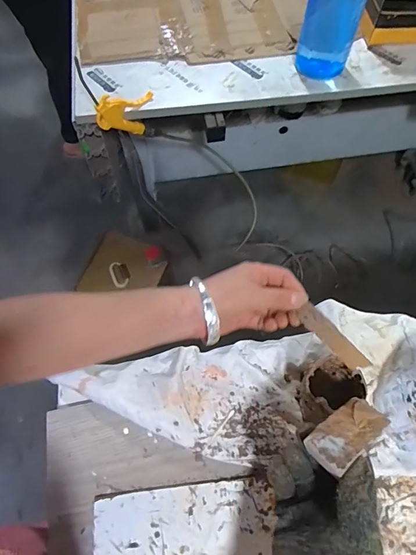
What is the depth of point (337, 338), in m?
0.361
